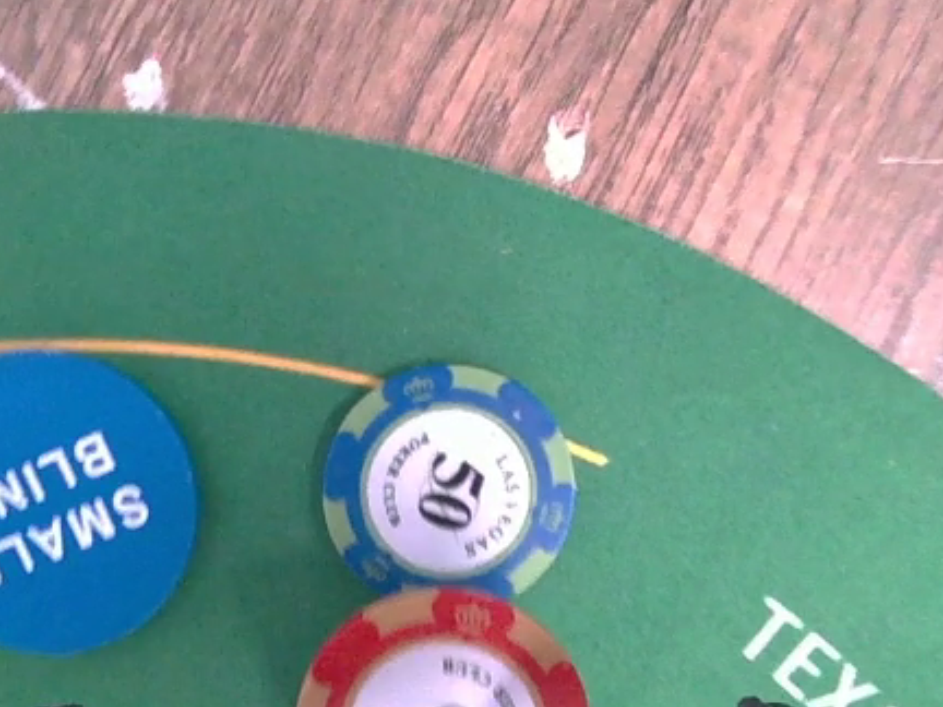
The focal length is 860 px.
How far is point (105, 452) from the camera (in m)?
0.13
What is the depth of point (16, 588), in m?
0.14
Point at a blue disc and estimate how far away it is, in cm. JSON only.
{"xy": [40, 478], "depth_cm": 13.4}
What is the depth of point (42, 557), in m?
0.14
